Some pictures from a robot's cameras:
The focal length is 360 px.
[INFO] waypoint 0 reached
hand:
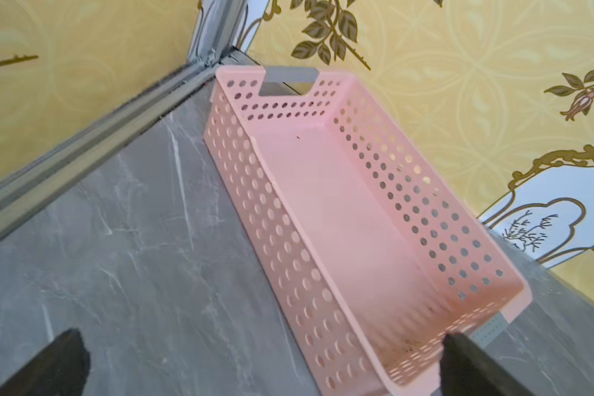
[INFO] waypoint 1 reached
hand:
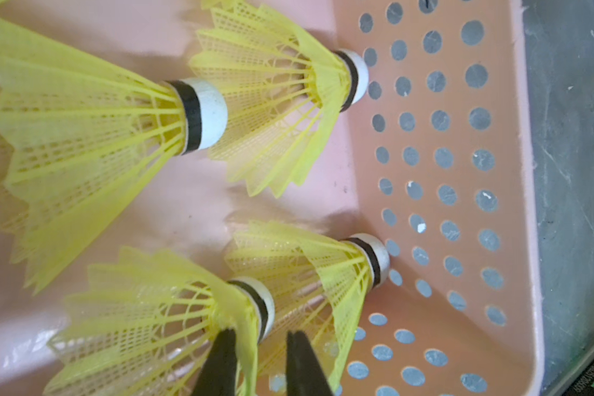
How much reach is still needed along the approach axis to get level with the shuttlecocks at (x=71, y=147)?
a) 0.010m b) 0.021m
b
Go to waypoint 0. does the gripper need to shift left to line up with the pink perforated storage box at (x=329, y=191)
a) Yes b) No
b
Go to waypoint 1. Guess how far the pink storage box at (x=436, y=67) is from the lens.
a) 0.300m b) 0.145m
b
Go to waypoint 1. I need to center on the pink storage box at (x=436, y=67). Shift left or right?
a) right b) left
a
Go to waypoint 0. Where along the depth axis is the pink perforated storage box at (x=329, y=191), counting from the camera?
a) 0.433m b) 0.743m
a
